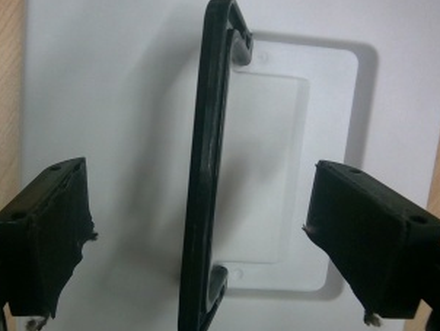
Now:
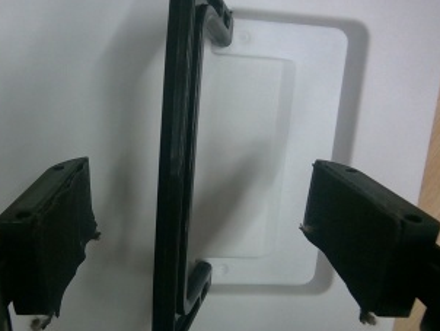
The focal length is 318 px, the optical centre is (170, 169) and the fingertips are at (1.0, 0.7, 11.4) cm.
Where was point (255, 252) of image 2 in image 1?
[268, 258]
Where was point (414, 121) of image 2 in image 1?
[421, 137]
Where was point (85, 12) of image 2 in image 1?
[117, 31]
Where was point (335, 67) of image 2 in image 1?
[347, 86]
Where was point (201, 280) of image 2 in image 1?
[219, 283]
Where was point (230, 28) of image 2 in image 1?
[250, 49]
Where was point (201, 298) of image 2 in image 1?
[219, 300]
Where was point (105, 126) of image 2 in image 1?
[133, 133]
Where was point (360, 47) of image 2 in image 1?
[370, 68]
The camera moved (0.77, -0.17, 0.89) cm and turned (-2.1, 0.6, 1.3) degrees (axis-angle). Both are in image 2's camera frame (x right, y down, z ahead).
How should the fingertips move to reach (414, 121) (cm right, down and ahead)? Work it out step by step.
In image 1: (421, 137)
Lens distortion: small
Corrected for the turn = (421, 137) rotated by (2.1, -0.6, -1.3) degrees = (416, 120)
Disparity in x = 416 - 414 = 2 px, too small to triangulate
Depth ≈ 14.0 cm
Right of the camera ≈ 10.9 cm
Down from the camera ≈ -2.1 cm
Offset = (right, down, depth) - fingertips = (10.9, -2.1, 14.0) - (1.0, 0.7, 11.4) = (9.9, -2.8, 2.6) cm
Would closing now pinch that exact spot? no
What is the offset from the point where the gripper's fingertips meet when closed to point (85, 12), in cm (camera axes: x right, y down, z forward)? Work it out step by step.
In image 1: (117, 31)
Lens distortion: small
Corrected for the turn = (117, 31) rotated by (2.1, -0.6, -1.3) degrees = (109, 18)
Disparity in x = 109 - 85 = 24 px
Pixels from centre = 109 - 170 = -61 px
Depth = (focal length × move right - pixels from centre × move ahead) / disparity = (318 × 0.77 - (-61) × 0.89) / 24 = (244.86 - (-54.29)) / 24 = 299.15 / 24 = 12.5 cm
Right of the camera = (x - centre x) × depth / focal length = (85 - 170) × 12.5 / 318 = -3.3 cm
Down from the camera = (y - centre y) × depth / focal length = (12 - 169) × 12.5 / 318 = -6.2 cm
Offset = (right, down, depth) - fingertips = (-3.3, -6.2, 12.5) - (1.0, 0.7, 11.4) = (-4.3, -6.9, 1.1) cm
Would closing now pinch that exact spot? no
